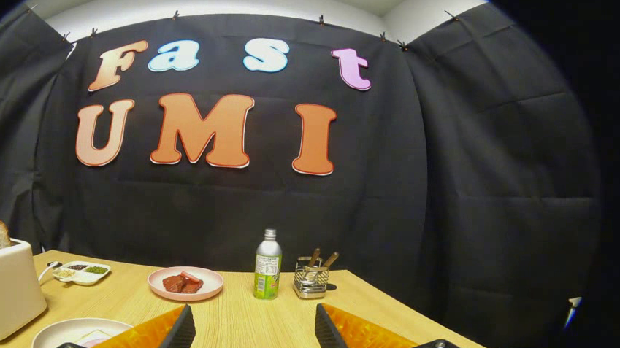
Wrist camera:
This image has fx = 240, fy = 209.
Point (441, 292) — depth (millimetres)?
I'd say 727mm.

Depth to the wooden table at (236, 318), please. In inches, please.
Its depth is about 15.4in.

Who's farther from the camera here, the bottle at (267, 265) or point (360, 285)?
My answer is point (360, 285).

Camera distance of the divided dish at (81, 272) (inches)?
Somewhere near 14.5in.

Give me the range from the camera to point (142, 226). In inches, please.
28.3in or so.

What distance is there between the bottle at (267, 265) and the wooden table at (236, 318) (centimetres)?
About 16.1cm, straight-line.

